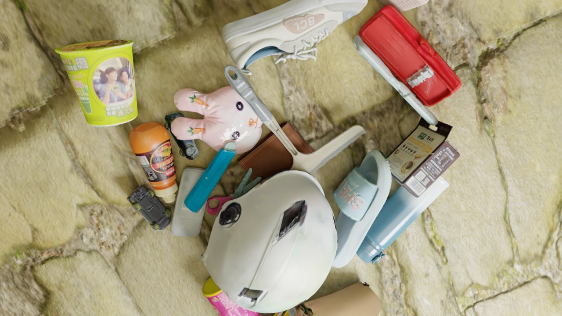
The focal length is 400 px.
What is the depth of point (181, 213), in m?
0.738
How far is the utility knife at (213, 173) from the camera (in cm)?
70.3
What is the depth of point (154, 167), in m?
0.676
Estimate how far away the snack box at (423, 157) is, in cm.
72.4
